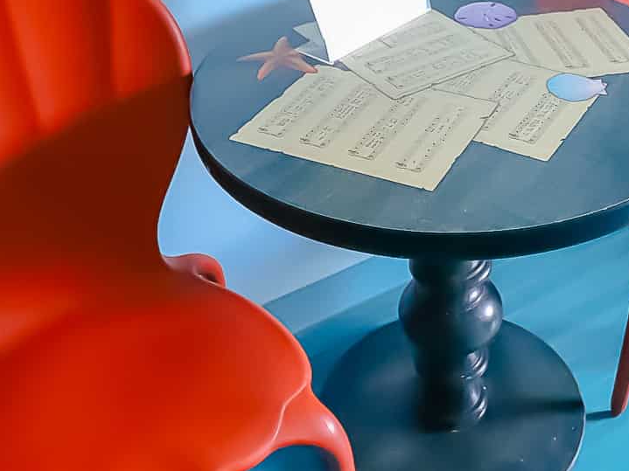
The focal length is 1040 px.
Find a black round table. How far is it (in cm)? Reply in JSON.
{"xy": [451, 337], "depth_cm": 143.2}
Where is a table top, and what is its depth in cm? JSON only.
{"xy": [485, 176], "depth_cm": 106.7}
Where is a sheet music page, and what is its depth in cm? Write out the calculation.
Position in the image: (370, 127)
Edges: (237, 129), (473, 136)
Apparent size = sqrt((473 - 237)**2 + (136 - 129)**2) = 236 px
Actual size ~ 25.7 cm
Distance = focal length * actual size / apparent size = 1040 * 25.7 / 236 = 113.3 cm
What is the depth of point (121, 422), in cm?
110.8
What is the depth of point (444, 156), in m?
1.092
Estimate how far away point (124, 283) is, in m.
1.305
